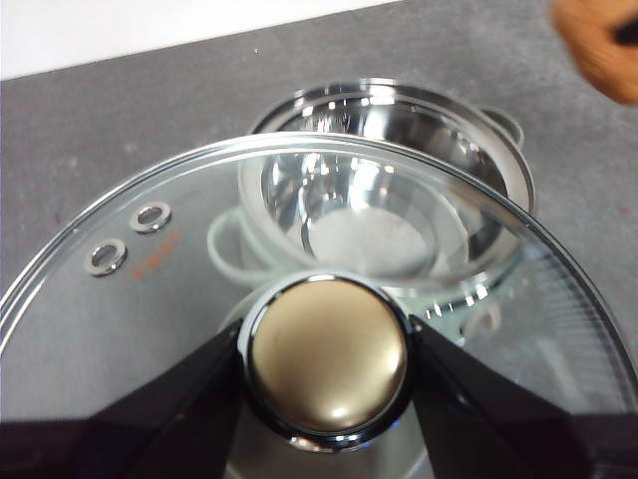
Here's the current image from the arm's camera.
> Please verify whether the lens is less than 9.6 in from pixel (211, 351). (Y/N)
Y
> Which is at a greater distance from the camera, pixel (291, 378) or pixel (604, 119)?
pixel (604, 119)
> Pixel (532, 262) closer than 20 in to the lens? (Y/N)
Y
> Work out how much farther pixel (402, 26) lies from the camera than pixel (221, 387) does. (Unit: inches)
25.7
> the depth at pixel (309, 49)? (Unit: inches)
27.7
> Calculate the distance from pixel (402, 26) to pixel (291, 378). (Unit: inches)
30.4
